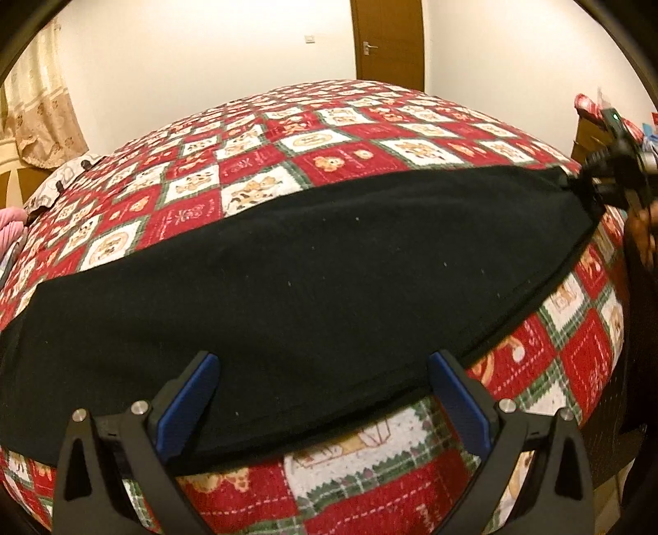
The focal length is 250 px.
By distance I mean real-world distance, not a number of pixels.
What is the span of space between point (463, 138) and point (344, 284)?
1.159 feet

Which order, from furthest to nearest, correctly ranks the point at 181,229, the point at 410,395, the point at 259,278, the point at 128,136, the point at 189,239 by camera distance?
the point at 128,136
the point at 181,229
the point at 189,239
the point at 259,278
the point at 410,395

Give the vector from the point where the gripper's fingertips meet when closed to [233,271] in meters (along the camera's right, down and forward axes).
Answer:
(-0.051, -0.040, 0.008)

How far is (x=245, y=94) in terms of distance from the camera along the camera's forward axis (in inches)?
65.43

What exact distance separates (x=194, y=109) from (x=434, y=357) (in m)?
2.357

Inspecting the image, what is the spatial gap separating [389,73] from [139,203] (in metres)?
2.823

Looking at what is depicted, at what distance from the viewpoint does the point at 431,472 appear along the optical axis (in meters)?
0.083

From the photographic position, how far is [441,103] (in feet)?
1.714

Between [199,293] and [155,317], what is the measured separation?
3.0 cm

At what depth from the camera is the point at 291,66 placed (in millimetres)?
1632

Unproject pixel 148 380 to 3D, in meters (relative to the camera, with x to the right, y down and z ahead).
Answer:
(-0.086, 0.049, 0.096)

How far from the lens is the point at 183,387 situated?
7.8 cm

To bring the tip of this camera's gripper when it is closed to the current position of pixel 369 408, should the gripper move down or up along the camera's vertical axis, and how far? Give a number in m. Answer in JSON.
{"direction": "down", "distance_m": 0.019}

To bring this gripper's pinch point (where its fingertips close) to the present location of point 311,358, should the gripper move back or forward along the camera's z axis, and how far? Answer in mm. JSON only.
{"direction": "back", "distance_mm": 25}

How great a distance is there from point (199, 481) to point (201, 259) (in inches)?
5.05

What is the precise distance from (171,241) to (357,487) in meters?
0.189

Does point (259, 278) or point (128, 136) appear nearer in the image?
point (259, 278)

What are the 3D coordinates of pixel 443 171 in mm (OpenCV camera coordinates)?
(114, -103, 202)

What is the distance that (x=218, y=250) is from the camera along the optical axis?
0.150m

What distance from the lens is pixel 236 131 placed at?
44.7cm

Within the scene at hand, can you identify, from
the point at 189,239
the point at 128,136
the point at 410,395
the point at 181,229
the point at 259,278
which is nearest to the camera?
the point at 410,395

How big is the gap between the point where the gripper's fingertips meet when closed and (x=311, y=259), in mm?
48

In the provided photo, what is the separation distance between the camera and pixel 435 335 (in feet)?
0.361

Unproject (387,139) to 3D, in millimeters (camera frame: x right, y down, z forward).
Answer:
(83, -180, 276)

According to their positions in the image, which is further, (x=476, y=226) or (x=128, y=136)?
(x=128, y=136)

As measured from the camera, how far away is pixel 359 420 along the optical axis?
0.095m

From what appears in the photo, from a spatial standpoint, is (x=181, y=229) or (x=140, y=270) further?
(x=181, y=229)
